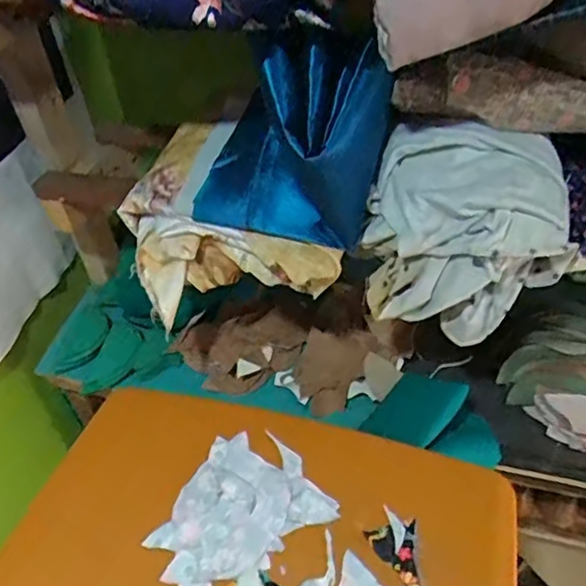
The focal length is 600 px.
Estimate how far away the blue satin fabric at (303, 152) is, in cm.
60.1
